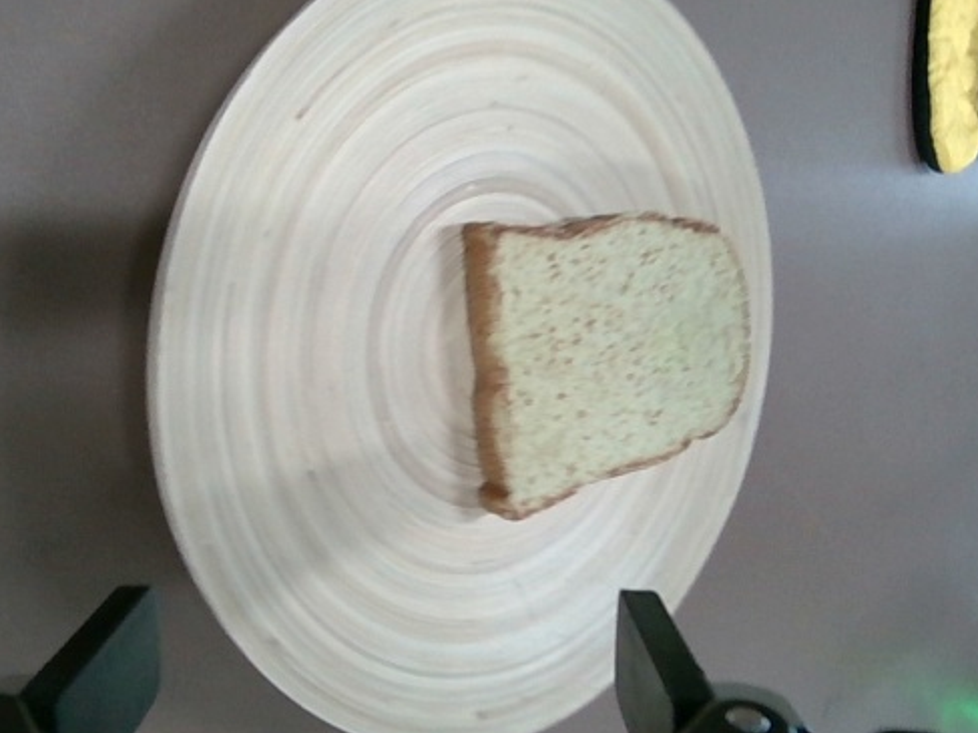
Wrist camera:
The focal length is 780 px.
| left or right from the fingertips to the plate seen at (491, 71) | right |
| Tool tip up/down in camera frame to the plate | up |
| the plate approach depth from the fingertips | 5.4 inches |
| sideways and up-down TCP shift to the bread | right by 3.3 inches, up by 2.2 inches |
